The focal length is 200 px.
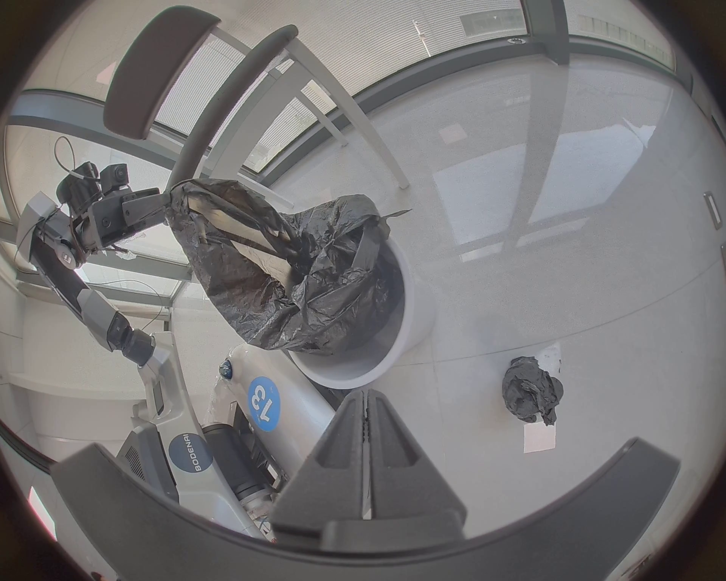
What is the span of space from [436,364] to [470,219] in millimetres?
325

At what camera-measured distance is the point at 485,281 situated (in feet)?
1.193

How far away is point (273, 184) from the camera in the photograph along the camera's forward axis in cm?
86.9

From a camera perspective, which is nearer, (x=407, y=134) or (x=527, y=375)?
(x=527, y=375)

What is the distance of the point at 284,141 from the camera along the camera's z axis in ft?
2.390

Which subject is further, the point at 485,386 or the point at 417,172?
the point at 417,172

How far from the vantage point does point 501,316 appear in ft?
1.110

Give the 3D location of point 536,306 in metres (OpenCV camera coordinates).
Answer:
(0.341, 0.030, 0.301)

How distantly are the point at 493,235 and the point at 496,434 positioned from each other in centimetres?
41.6

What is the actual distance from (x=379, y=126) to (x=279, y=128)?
45.6 cm

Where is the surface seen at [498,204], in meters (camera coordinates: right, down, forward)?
(0.296, -0.188, 0.350)

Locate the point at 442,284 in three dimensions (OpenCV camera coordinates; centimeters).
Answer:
(17.7, -1.4, 41.2)

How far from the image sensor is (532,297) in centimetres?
30.7

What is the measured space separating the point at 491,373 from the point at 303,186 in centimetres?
87.4

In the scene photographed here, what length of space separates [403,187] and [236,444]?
2.444 ft

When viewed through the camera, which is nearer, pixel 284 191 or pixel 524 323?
pixel 524 323

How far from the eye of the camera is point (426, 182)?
450 millimetres

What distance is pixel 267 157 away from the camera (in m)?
0.784

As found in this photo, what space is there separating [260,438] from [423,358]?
1.220ft

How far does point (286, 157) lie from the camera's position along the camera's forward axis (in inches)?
29.20

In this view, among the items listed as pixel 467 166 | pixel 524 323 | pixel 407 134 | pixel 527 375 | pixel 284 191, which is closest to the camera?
pixel 527 375

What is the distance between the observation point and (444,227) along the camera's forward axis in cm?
41.7

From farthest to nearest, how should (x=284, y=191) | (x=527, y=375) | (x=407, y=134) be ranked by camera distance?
(x=284, y=191) > (x=407, y=134) > (x=527, y=375)
